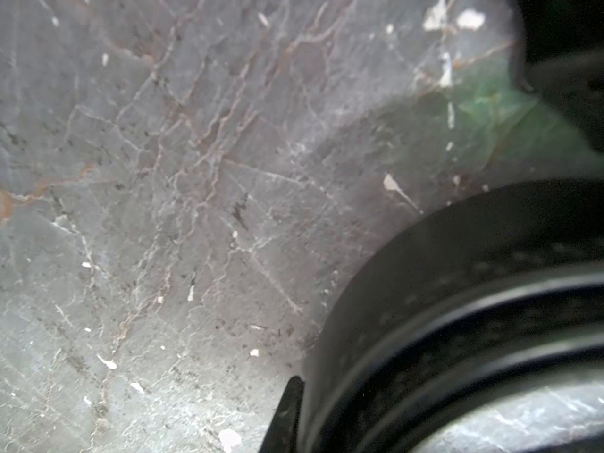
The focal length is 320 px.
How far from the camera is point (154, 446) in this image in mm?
129

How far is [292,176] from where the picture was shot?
7.1cm

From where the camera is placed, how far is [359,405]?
0.198ft

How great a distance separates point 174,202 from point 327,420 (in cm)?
5.8

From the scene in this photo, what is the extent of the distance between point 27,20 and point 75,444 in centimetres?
15.0

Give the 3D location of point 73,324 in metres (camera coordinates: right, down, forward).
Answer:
(-0.074, 0.030, 0.113)

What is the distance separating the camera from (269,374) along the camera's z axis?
97 millimetres

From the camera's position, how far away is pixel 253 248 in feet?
0.27

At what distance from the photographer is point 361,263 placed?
7.4 centimetres

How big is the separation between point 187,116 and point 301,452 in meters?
0.07

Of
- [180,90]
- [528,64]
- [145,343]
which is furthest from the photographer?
[145,343]

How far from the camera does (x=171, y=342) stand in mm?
103

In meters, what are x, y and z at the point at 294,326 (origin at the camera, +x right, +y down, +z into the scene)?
(-0.002, 0.025, 0.087)

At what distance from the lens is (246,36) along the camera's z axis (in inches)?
2.47

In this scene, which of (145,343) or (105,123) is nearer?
(105,123)

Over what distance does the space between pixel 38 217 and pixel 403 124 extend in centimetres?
10.2

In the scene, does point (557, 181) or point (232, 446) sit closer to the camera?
point (557, 181)

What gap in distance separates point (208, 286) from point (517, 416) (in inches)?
3.49

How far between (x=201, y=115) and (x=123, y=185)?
30mm

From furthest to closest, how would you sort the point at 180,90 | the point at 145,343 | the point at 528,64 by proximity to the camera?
the point at 145,343 > the point at 180,90 > the point at 528,64

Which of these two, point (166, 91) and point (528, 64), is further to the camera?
point (166, 91)

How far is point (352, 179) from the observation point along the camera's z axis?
6.7 cm

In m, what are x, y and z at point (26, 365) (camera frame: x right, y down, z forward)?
(-0.102, 0.049, 0.130)
